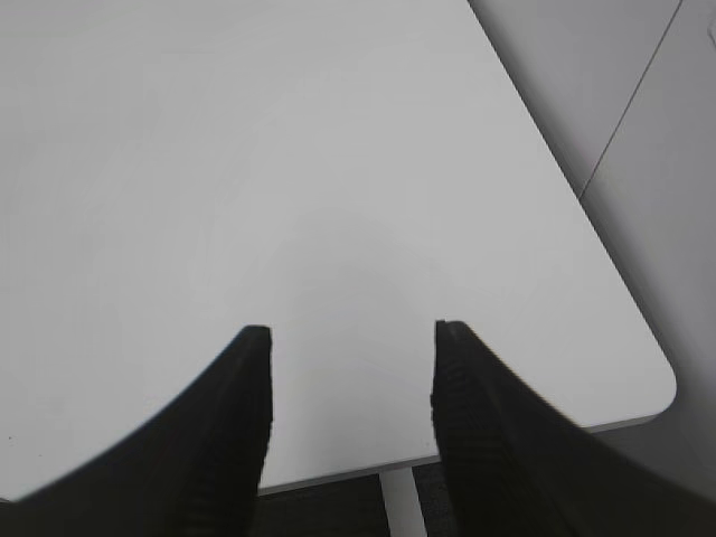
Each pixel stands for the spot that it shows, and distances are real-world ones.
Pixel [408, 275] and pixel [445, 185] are 10.1 centimeters apart.
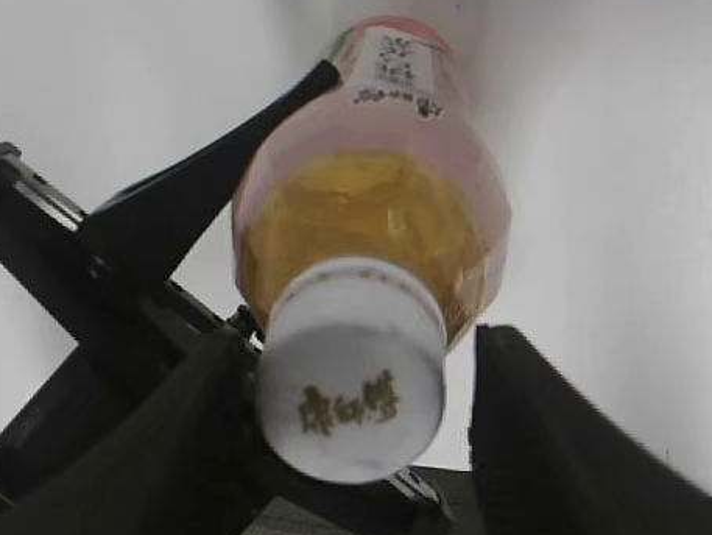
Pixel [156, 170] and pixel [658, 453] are 27.4 centimeters apart.
